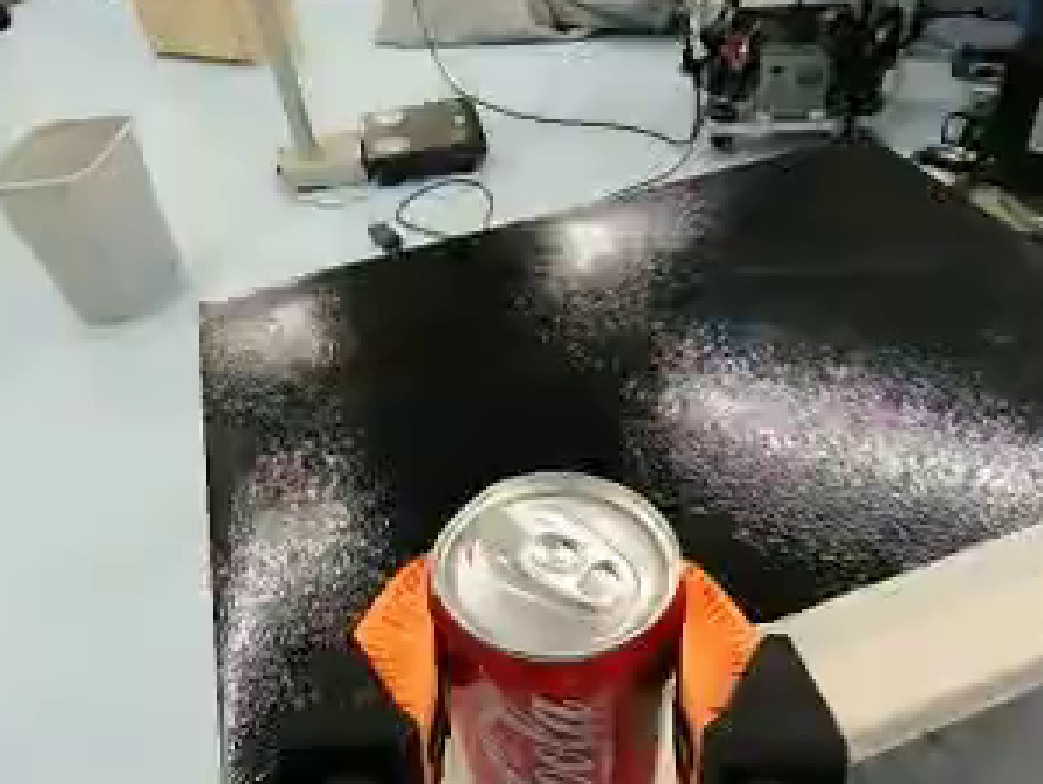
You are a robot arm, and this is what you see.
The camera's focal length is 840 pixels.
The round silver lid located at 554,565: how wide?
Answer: 5.6 cm
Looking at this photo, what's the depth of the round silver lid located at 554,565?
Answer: 19.0 cm
